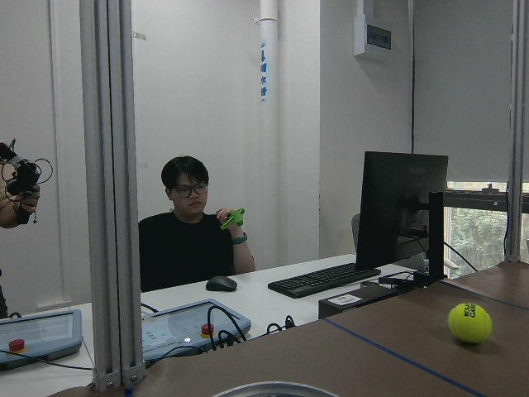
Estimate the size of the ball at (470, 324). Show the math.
Real size ≈ 6.7 cm
Edges: (470, 303), (470, 342)
Size in pixels = 342 - 303 = 39 px
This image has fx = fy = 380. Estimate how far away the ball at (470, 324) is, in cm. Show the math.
Depth = focal length * real size / size in pixels = 380 * 6.7 / 39 = 65.3 cm
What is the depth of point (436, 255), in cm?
111.3
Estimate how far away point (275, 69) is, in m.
2.615
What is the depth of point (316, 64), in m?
2.434
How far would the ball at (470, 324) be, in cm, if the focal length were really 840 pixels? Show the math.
Depth = focal length * real size / size in pixels = 840 * 6.7 / 39 = 144.3 cm
